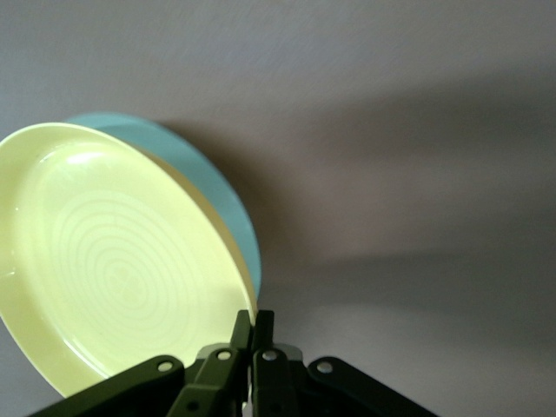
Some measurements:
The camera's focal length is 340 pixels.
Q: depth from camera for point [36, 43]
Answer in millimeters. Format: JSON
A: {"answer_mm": 189}
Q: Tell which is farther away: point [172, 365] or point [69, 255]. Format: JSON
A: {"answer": "point [69, 255]"}
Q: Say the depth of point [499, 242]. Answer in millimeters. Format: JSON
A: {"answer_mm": 166}
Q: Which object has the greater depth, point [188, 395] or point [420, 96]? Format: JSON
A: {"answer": "point [420, 96]"}
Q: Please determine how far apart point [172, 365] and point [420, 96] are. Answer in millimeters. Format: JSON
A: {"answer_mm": 148}
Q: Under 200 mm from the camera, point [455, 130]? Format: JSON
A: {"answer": true}
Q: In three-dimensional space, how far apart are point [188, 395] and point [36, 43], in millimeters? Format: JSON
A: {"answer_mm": 208}
